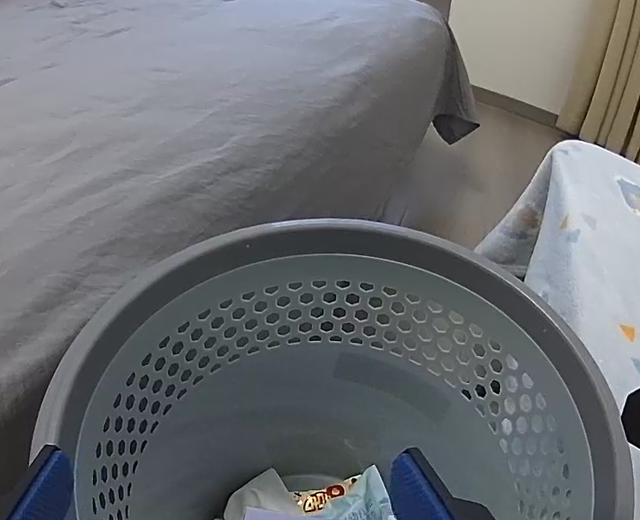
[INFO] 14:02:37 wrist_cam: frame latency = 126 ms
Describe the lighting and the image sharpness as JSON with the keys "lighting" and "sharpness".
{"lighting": "soft indoor light", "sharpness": "slightly soft"}

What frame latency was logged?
126 ms

Camera distance of the round grey perforated trash basket at [334, 247] (inches)?
~11.1in

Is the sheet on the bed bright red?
No, the sheet on the bed is plain grey.

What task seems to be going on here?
Possibly throwing away or picking up trash

Work out how far the spot at [578, 168] is from the camera's viewpoint. [inches]
~18.0in

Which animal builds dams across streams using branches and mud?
The beaver

